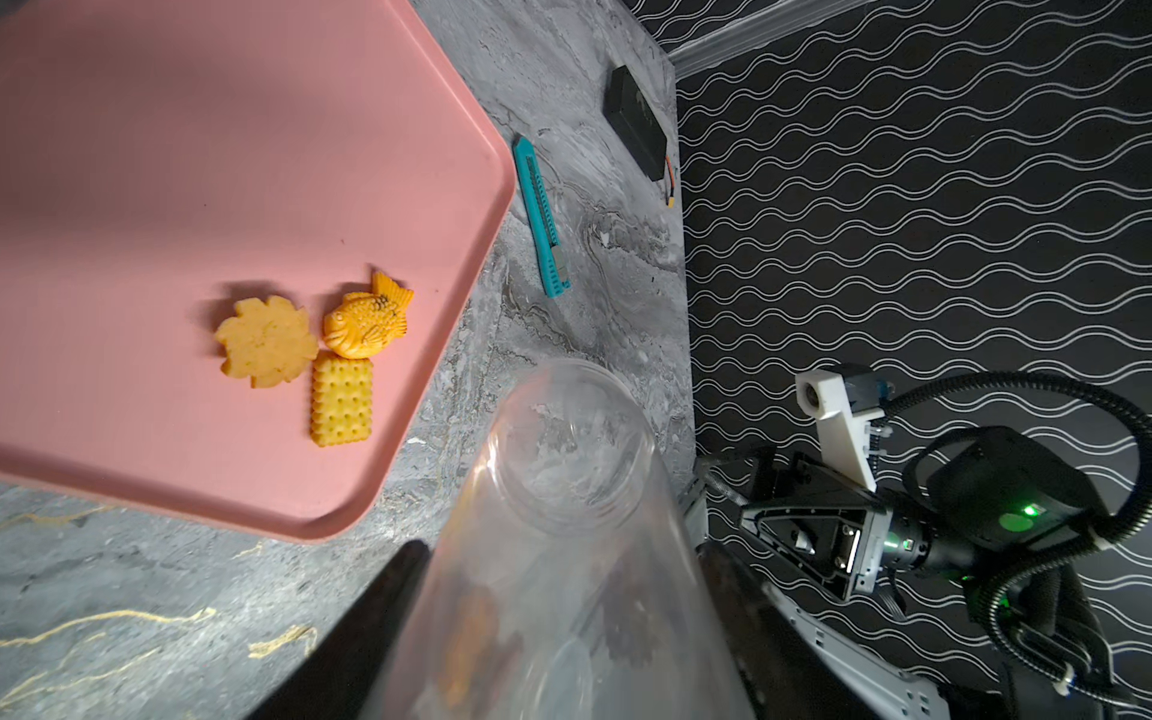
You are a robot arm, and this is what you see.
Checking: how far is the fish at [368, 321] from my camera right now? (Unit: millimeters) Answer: 239 millimeters, roughly.
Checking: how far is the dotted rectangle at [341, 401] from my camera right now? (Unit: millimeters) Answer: 231 millimeters, roughly.
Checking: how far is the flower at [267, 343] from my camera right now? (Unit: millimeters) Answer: 202 millimeters, roughly.
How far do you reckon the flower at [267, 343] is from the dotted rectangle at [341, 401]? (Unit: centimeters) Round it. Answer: Around 5 centimeters.
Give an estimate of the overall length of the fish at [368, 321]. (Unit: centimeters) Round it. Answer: About 6 centimeters, I think.
